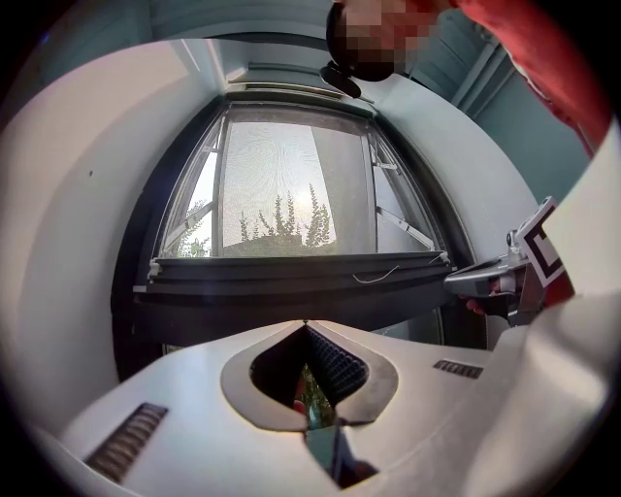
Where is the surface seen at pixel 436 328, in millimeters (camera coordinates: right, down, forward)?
(407, 254, 346)

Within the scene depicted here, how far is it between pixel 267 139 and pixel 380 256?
0.65 m

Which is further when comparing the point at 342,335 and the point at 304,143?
the point at 304,143

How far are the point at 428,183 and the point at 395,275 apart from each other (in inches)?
14.49

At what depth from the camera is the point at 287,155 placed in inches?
22.22

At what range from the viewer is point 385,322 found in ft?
0.77

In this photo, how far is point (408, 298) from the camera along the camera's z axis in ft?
0.84

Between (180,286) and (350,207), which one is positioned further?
(350,207)

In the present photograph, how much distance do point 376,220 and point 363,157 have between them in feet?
1.11

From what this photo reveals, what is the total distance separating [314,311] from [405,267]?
201 mm

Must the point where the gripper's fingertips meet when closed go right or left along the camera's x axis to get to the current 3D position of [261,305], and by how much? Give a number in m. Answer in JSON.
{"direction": "left", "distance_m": 0.071}

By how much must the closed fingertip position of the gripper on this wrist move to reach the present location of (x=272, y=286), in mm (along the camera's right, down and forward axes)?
(-57, -2, 83)

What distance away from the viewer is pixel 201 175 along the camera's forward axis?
394mm

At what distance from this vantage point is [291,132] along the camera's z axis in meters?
0.56

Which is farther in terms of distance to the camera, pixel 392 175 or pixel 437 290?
pixel 392 175

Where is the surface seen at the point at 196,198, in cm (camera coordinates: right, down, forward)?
(-34.6, -15.7, 37.8)

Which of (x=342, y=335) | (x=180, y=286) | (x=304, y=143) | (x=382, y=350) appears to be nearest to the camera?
(x=382, y=350)

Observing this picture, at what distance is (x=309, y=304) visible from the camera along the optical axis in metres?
0.20

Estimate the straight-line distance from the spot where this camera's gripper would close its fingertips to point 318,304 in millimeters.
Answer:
105

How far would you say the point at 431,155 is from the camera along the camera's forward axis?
14.52 inches

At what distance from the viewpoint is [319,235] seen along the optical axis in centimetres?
61.3

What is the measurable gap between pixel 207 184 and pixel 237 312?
48.9cm

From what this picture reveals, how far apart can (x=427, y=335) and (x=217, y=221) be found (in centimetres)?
84.2

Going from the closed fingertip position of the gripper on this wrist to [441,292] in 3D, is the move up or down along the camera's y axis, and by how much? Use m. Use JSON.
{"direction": "down", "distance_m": 0.056}

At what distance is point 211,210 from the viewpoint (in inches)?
18.36

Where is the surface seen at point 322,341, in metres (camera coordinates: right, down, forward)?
(0.009, 0.055, 0.080)

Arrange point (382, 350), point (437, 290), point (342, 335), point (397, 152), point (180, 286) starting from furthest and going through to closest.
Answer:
1. point (397, 152)
2. point (437, 290)
3. point (180, 286)
4. point (342, 335)
5. point (382, 350)
